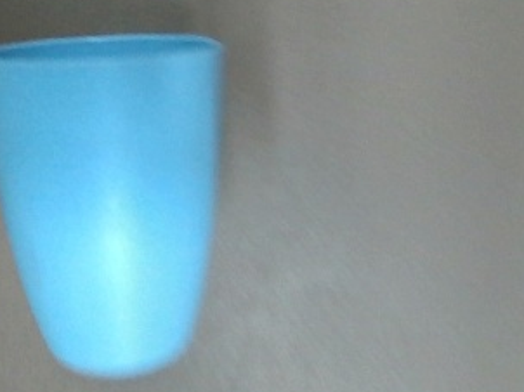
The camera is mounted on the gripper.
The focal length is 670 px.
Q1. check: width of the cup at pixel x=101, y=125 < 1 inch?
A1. no

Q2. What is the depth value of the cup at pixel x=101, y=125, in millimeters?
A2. 179 millimeters

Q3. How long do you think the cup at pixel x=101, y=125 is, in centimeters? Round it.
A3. 11 centimeters

